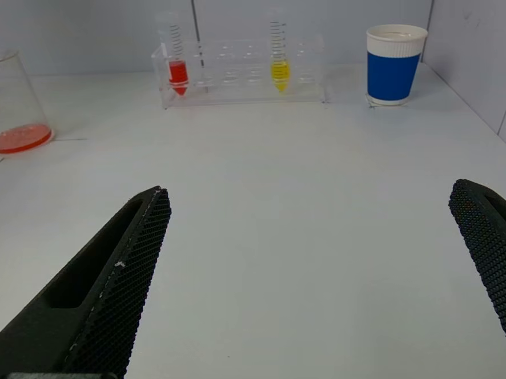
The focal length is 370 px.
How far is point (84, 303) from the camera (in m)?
0.080
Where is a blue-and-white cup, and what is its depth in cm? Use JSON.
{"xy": [396, 40], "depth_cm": 45.5}
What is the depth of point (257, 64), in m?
0.653
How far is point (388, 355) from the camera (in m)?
0.228
